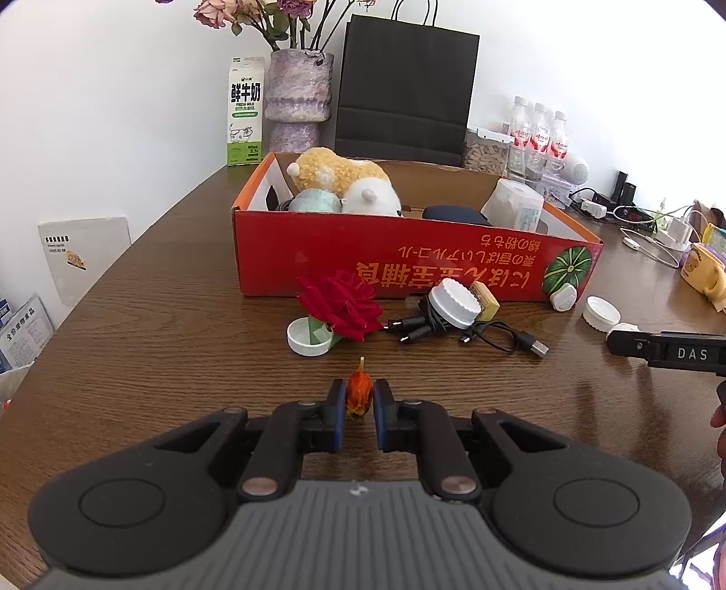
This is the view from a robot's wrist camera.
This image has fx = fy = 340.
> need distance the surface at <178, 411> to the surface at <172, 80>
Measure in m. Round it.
0.78
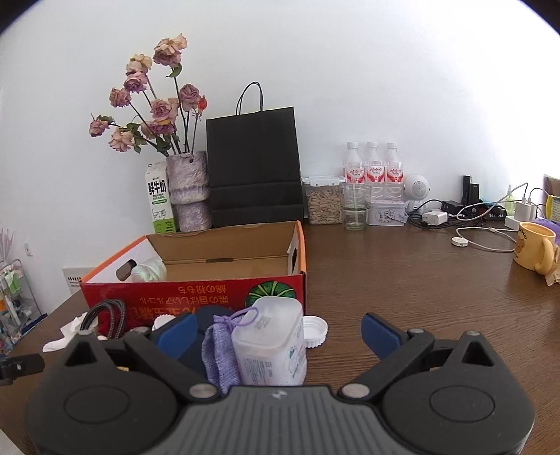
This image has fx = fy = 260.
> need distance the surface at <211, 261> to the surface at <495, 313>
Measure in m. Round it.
0.51
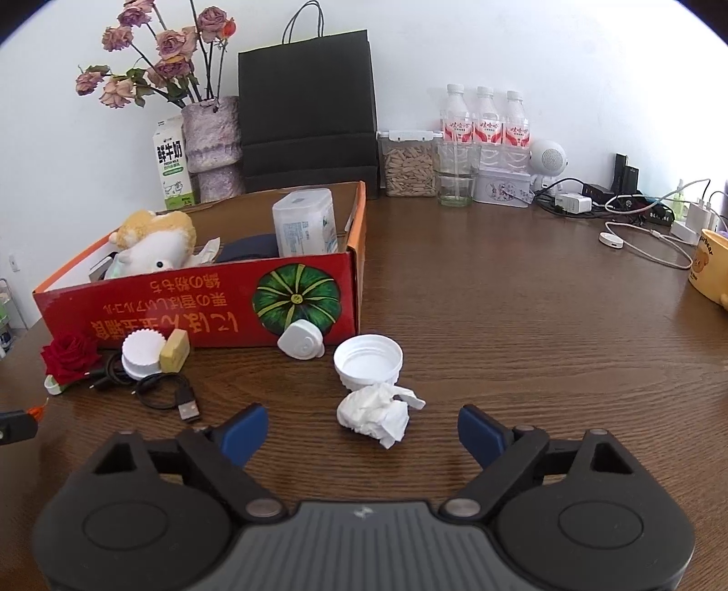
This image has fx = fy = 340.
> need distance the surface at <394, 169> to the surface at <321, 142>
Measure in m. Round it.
0.14
